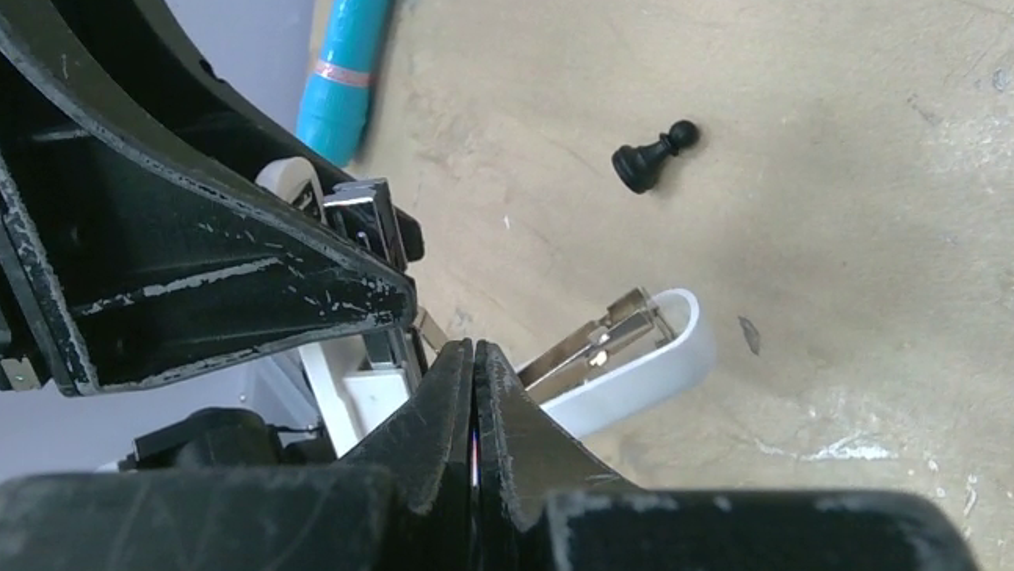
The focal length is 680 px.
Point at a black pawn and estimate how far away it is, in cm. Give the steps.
Position in the image: (637, 162)
Edges: (622, 181), (682, 121)
Apparent size = √((682 − 622)² + (181 − 121)²) = 85 px
Actual size ≈ 3.2 cm
Distance from the camera = focal length × actual size ÷ apparent size = 680 × 3.2 ÷ 85 = 25.6 cm
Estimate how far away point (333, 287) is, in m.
0.172
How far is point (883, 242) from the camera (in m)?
0.211
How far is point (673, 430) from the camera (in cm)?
27.6
